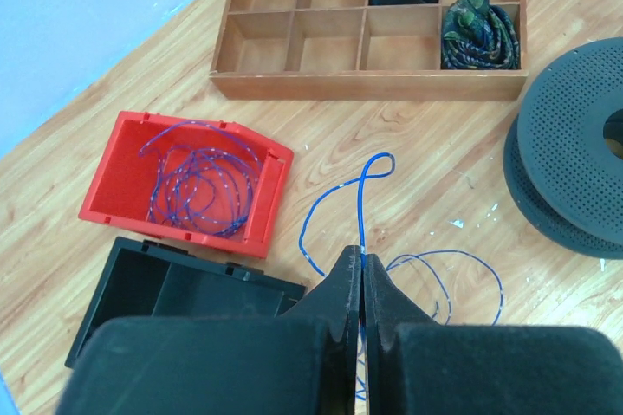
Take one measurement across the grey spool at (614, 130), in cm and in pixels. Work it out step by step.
Physical size ≈ 20.4 cm
Opposite edges: (614, 38), (614, 257)
Apparent size = 257 - 38 = 219 px
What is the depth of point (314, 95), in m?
0.442
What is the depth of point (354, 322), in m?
0.078
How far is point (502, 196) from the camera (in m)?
0.389
